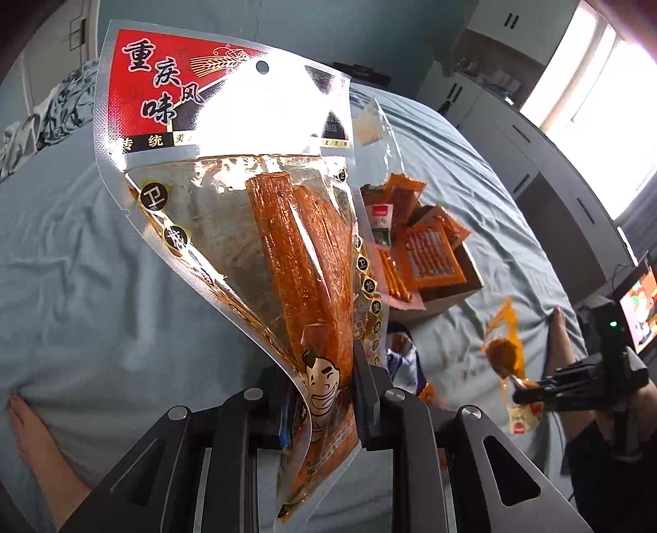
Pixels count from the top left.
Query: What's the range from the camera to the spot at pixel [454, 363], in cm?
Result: 29.9 centimetres
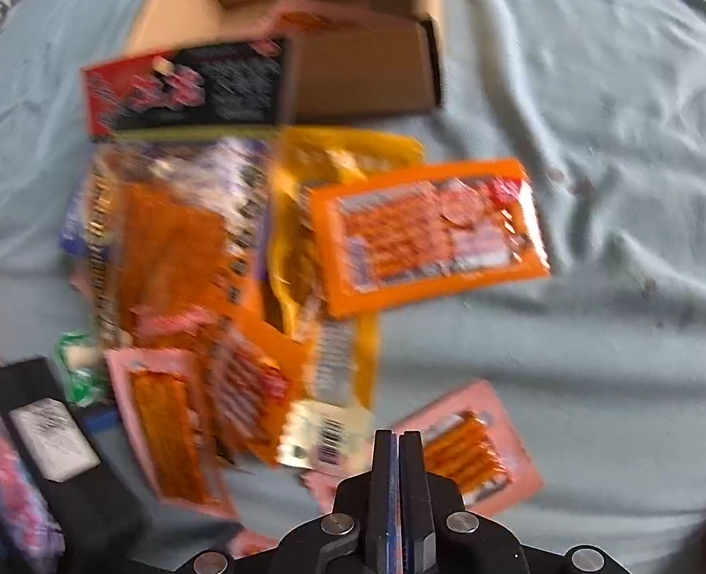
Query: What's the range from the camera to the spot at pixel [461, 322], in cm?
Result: 20.3 centimetres
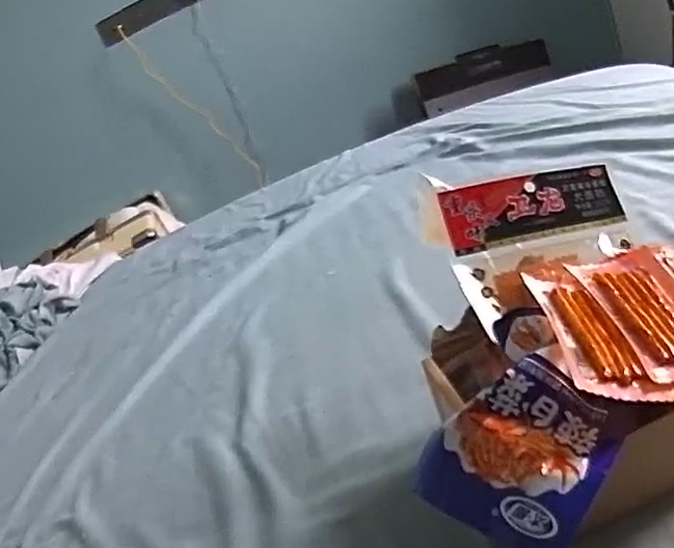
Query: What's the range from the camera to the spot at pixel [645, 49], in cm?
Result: 188.6 centimetres
